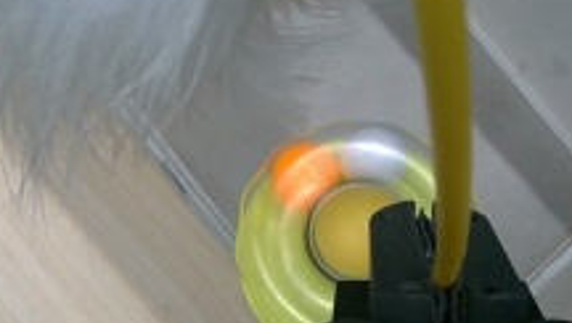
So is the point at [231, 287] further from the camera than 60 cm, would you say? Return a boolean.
False
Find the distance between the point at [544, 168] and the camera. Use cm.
Its depth is about 46.5 cm.
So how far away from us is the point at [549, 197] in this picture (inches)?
That's 18.1 in.
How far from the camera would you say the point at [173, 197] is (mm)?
It's roughly 470 mm from the lens.
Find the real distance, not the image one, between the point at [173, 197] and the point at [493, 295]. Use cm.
Just about 41.1 cm.
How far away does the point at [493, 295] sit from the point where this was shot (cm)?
Estimated at 7.6 cm.
